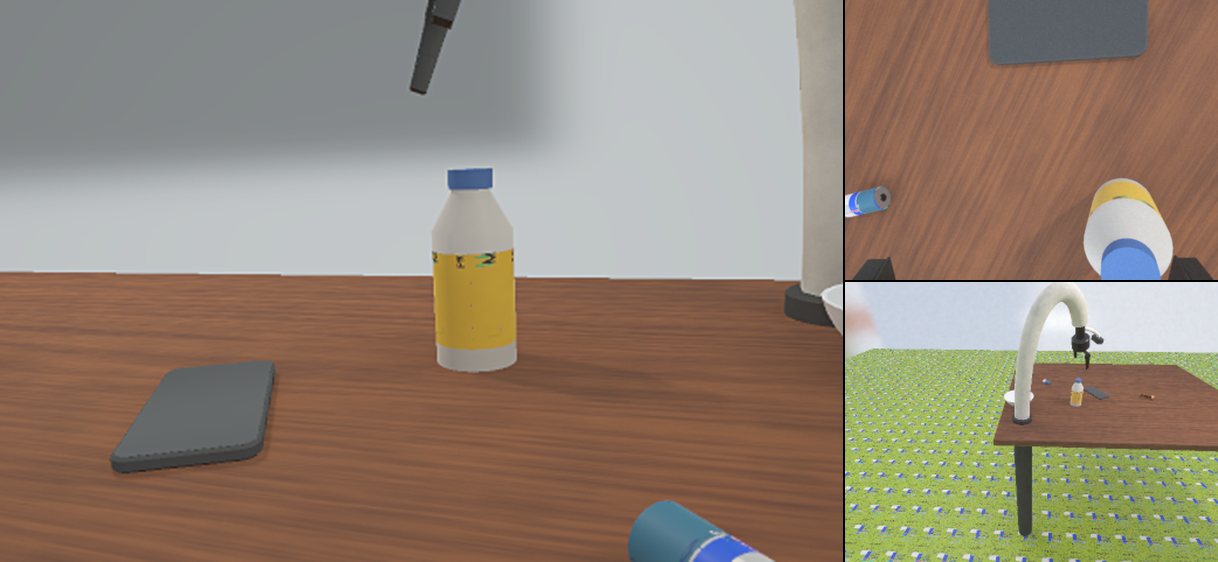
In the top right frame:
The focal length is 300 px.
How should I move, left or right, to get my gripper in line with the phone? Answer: right
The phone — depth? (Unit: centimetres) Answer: 28 centimeters
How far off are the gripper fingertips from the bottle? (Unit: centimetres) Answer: 9 centimeters
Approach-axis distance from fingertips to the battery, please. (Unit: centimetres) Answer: 20 centimeters
